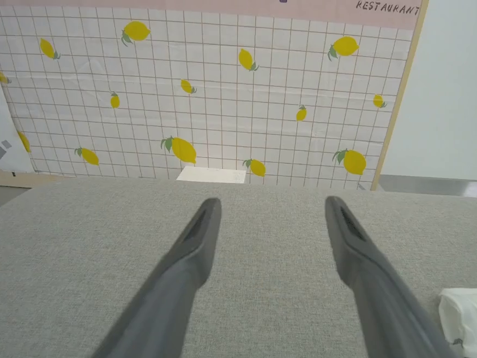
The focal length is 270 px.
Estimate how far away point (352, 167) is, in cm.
94.6
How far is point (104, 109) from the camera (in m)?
0.87
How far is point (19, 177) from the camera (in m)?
1.01
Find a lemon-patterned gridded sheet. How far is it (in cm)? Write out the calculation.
Location: (150, 91)
Opposite edges: (4, 87), (394, 105)
Apparent size = √((394 − 4)² + (105 − 87)²) = 390 px
True size ≈ 125.8 cm
Distance = focal length × true size / apparent size = 270 × 125.8 / 390 = 87.1 cm
